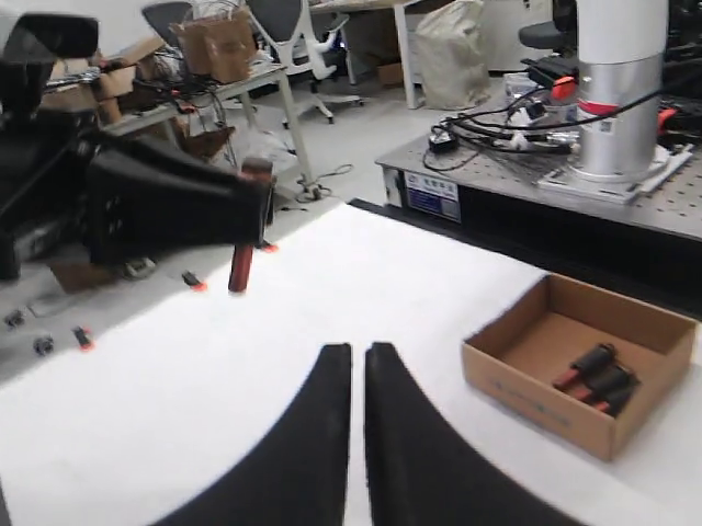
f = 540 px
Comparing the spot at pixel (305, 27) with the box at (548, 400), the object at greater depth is the spot at pixel (305, 27).
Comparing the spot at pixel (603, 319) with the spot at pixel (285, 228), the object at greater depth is the spot at pixel (285, 228).
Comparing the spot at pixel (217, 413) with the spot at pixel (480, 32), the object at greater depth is the spot at pixel (480, 32).
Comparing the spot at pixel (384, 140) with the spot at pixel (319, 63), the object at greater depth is the spot at pixel (319, 63).
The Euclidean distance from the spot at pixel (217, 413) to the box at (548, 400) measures 1.1 ft.
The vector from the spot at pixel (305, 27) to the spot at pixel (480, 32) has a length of 4.3 ft.
